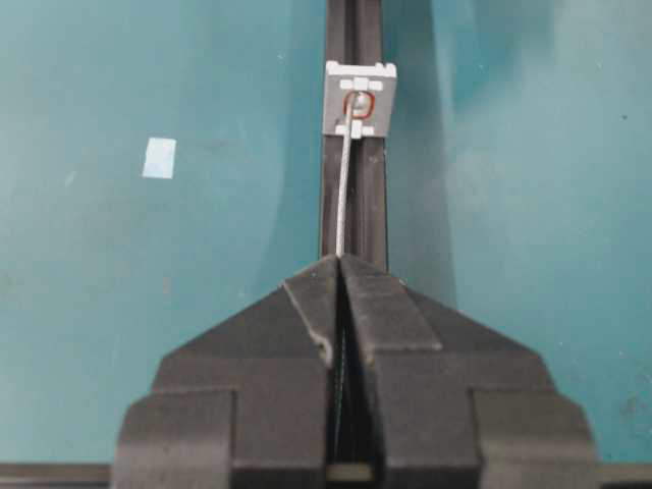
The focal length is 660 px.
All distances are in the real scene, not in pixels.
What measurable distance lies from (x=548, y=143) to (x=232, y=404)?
217mm

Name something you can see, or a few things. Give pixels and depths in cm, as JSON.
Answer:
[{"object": "tiny silver-white square metal fitting", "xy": [359, 99], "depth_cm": 19.3}, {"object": "teal table", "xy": [154, 286], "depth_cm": 22.3}, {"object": "small flat pale-blue tape square", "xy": [159, 157], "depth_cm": 24.8}]

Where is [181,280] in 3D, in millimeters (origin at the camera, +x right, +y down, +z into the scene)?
(-47, 9, 224)

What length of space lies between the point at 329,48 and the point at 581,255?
114mm

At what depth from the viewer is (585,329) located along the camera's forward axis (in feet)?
0.72

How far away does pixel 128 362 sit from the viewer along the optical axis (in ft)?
0.69

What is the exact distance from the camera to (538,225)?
0.24 meters

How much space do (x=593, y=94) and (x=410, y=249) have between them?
0.358ft

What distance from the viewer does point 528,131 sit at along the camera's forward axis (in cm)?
26.0

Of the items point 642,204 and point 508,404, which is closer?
point 508,404

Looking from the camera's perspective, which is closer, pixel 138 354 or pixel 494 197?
pixel 138 354

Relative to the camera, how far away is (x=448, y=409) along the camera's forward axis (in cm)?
7.5

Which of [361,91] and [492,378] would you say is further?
[361,91]

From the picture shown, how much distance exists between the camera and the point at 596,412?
0.21 meters

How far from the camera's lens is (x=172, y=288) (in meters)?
0.22

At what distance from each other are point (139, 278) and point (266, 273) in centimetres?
4.3

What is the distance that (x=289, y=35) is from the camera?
0.28 meters

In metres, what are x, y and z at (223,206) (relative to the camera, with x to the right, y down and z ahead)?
(-0.035, -0.017, 0.239)
